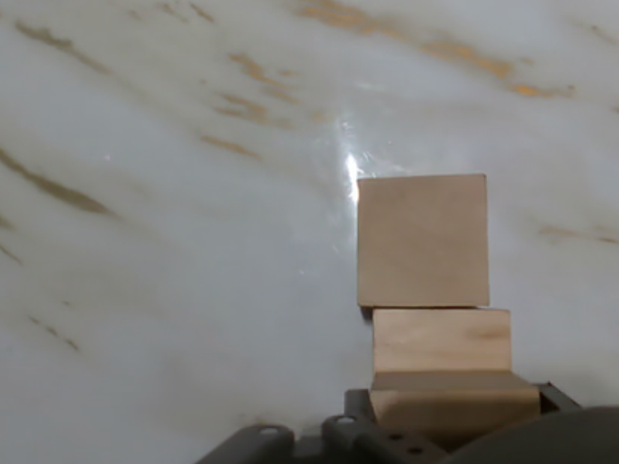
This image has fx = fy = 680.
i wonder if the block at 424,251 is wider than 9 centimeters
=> No
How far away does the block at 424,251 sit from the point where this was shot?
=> The block at 424,251 sits about 24.8 centimeters away.
